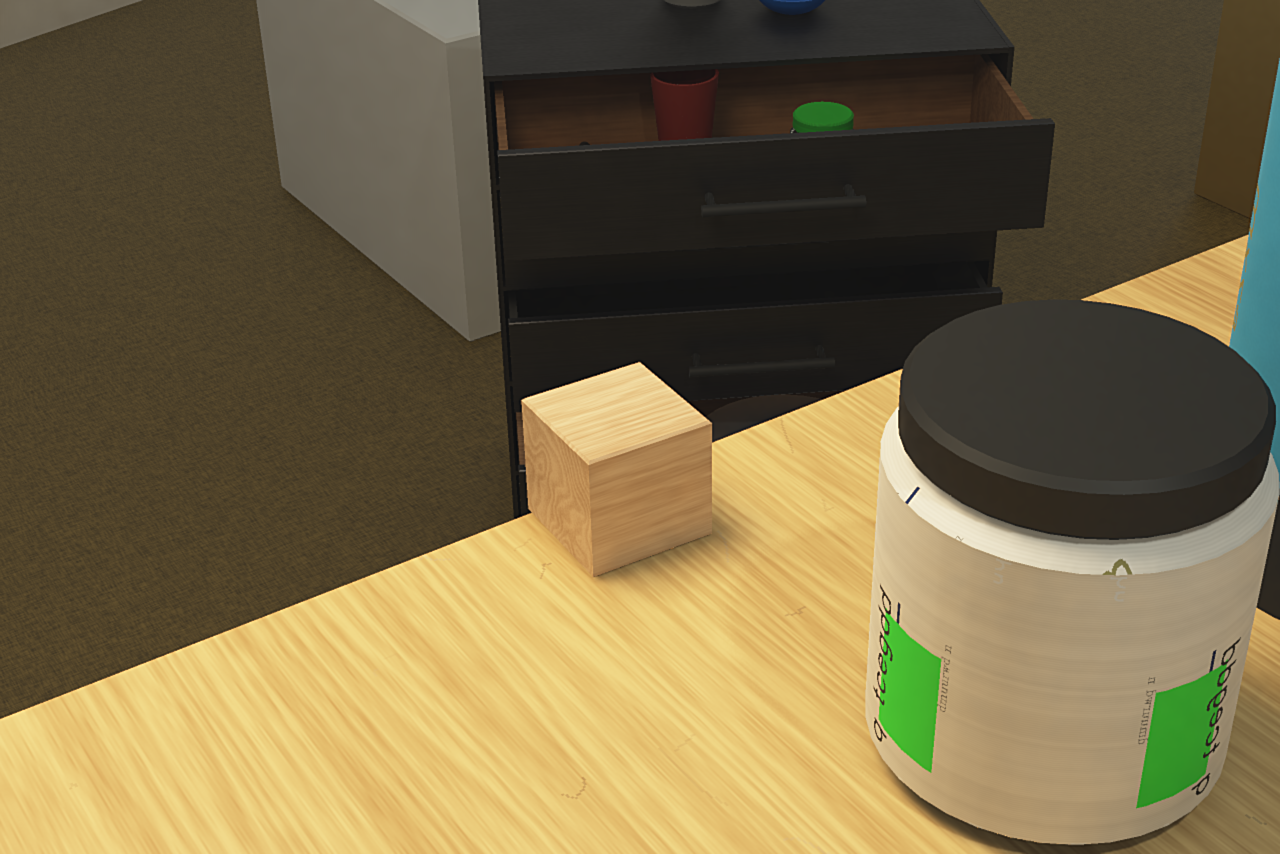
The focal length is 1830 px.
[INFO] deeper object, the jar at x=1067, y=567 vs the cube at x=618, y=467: The cube
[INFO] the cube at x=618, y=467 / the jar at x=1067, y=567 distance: 15.8 cm
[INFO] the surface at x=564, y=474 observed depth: 52.0 cm
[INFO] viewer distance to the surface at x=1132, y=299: 65.8 cm
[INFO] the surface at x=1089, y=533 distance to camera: 38.2 cm
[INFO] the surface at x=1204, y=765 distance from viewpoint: 42.8 cm
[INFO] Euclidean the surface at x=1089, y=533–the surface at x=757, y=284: 174.1 cm
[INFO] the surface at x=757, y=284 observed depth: 211.3 cm
